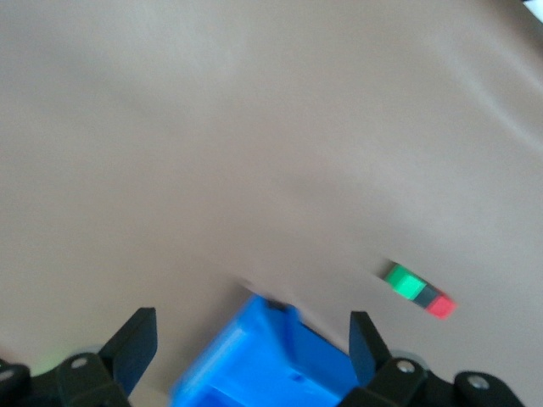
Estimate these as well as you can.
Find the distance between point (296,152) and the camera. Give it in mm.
Roughly 486 mm.
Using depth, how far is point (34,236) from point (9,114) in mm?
191 mm or so.
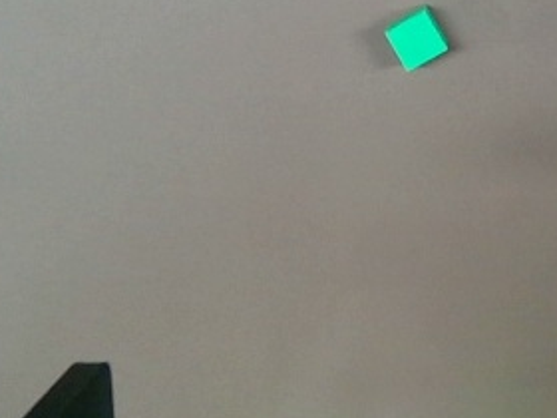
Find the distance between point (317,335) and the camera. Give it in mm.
Roughly 694 mm.
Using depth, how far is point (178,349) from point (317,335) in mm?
128 mm or so.
